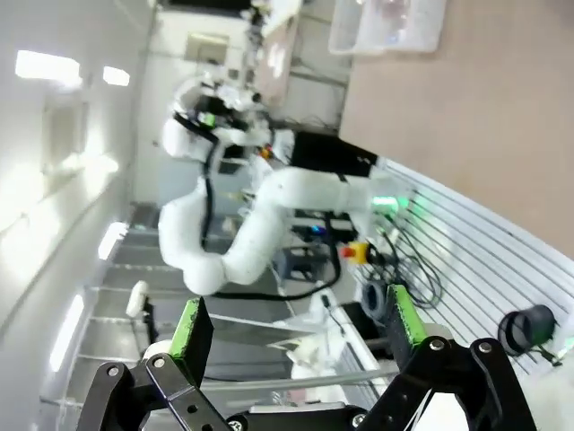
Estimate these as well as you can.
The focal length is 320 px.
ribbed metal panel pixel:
column 484, row 260
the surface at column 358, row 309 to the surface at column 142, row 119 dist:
484.5 centimeters
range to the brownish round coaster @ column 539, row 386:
no brownish round coaster visible
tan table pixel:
column 475, row 118
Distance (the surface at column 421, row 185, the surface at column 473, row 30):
46.4 centimeters
